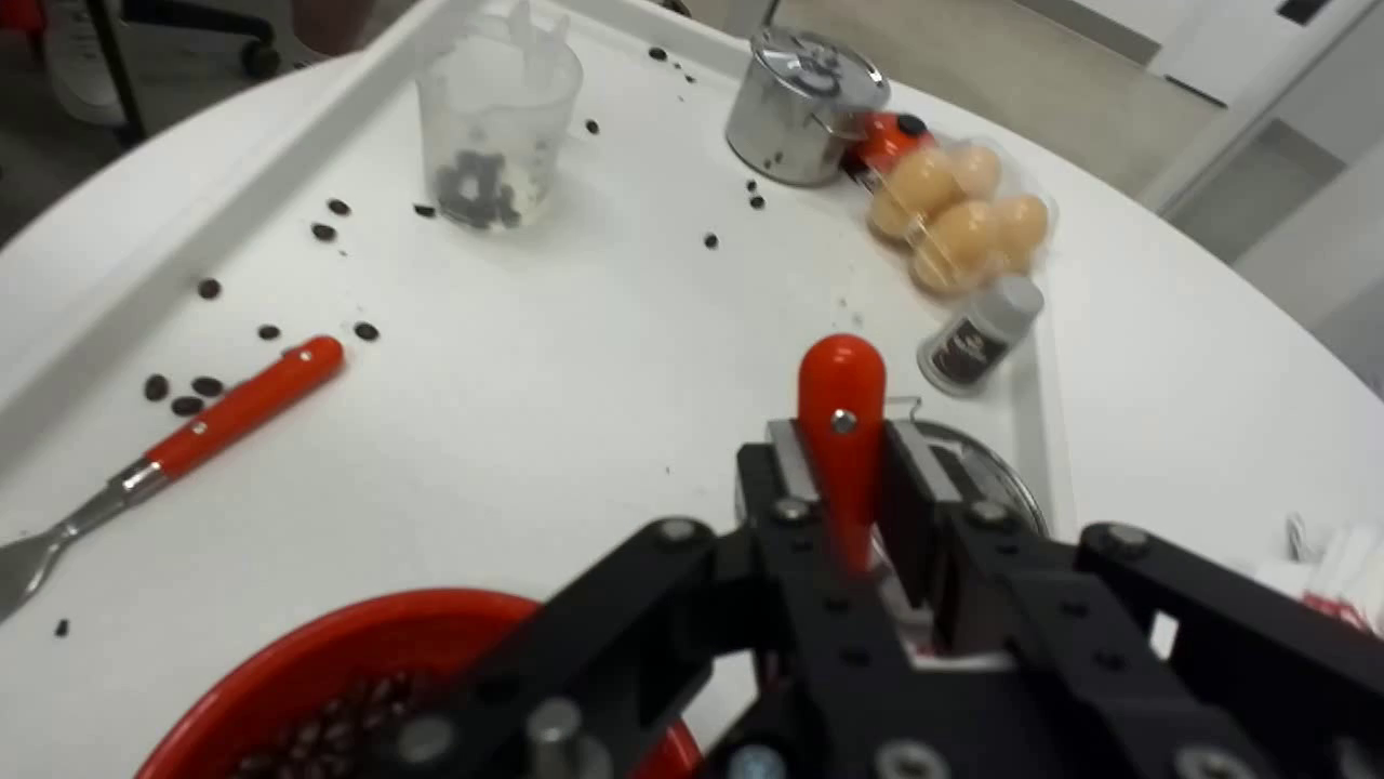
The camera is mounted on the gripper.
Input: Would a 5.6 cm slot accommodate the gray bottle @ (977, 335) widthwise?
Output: yep
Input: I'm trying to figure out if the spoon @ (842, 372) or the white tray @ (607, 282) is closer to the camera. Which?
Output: the spoon
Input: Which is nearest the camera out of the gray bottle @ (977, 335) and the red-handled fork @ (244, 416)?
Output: the red-handled fork
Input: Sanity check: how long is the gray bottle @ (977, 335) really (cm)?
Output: 7.7 cm
